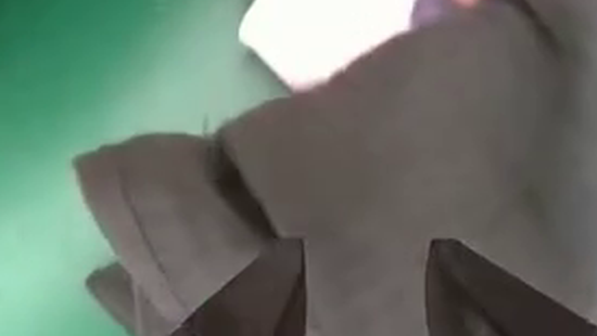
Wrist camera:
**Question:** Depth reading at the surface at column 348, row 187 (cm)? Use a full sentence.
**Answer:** Relative to the camera, the surface at column 348, row 187 sits at a depth of 14.4cm.

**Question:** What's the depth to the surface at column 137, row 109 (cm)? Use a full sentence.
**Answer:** The z-distance from the camera to the surface at column 137, row 109 is 26.6cm.

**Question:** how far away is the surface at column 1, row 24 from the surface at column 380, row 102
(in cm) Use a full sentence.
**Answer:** Between the surface at column 380, row 102 and the surface at column 1, row 24, the distance is 17.9cm.

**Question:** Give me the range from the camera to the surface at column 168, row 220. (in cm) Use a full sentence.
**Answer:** From the lens, the surface at column 168, row 220 is about 13.7cm away.

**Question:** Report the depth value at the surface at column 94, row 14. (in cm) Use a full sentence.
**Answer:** The camera depth at the surface at column 94, row 14 is 26.4cm.

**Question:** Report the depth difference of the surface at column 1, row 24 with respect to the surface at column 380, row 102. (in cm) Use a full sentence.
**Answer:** The surface at column 1, row 24 sits deeper in the scene than the surface at column 380, row 102, by 11.5cm.

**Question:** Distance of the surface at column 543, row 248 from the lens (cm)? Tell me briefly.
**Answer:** The depth of the surface at column 543, row 248 is 14.3cm.

